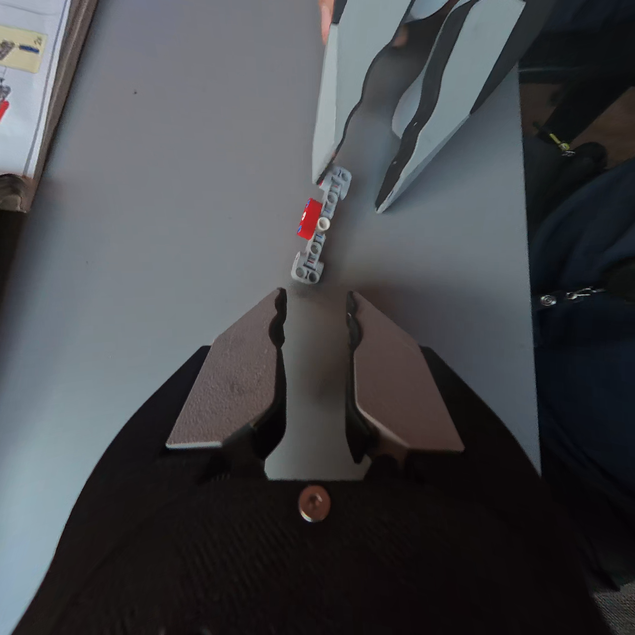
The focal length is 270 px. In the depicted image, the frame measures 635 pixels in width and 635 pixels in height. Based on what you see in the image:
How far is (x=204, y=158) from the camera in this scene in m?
0.17

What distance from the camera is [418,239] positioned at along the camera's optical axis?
0.562ft

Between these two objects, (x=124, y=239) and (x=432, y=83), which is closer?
(x=432, y=83)

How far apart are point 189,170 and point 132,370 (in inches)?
5.07

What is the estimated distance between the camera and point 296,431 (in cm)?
14.7

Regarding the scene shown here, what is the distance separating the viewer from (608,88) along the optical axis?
0.29m

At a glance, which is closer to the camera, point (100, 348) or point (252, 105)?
point (100, 348)

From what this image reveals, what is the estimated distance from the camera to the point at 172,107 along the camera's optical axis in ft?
0.59

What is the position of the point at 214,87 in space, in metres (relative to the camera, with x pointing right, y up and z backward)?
(-0.072, 0.160, -0.185)

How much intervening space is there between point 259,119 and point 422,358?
0.19 m

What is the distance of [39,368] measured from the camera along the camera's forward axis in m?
0.15

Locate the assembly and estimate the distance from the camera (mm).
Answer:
(321, 223), 155 mm

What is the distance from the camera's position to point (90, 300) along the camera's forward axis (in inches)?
6.11

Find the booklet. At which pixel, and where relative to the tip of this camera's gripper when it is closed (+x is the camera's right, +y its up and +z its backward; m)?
[24,86], offset (-0.187, 0.133, -0.018)

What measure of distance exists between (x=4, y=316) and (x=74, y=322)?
0.04 metres

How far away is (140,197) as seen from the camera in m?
0.17

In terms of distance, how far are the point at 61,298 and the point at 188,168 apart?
0.11 m

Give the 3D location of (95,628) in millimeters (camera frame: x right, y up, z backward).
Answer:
(-31, -43, -37)

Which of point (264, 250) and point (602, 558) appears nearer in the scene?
point (264, 250)
